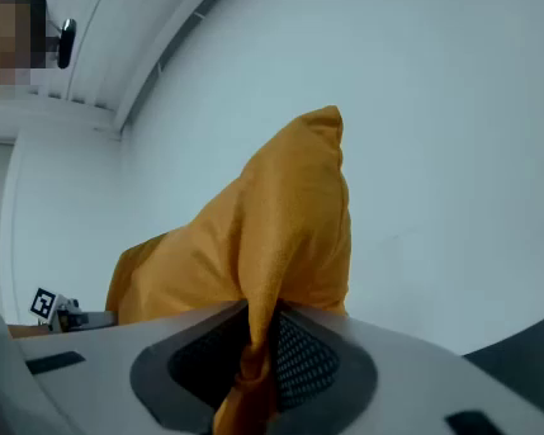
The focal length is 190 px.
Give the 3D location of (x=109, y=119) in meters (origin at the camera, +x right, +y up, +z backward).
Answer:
(-1.672, 0.984, -1.437)

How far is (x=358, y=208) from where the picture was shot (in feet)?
1.685

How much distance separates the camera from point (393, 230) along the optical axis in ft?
1.519

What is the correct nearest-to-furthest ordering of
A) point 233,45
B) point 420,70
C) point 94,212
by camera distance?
point 420,70 < point 233,45 < point 94,212

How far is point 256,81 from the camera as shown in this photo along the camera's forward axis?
700mm

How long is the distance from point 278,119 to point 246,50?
48.4 centimetres

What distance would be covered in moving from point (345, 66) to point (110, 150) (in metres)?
2.096

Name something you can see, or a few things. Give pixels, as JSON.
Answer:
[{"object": "orange pillow", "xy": [280, 244]}]

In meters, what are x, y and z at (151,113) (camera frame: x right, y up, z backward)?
(-1.015, 0.868, -1.301)

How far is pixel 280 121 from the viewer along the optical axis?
25.44 inches

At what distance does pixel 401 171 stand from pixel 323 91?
1.161 feet

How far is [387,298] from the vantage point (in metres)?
0.470

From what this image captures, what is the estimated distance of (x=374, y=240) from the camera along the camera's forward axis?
0.491 meters

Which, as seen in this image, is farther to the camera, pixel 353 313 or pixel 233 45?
pixel 233 45

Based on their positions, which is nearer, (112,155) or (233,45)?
(233,45)

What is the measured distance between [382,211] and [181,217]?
94.7 cm

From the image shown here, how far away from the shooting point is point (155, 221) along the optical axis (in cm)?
118.3

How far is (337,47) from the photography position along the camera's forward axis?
503mm
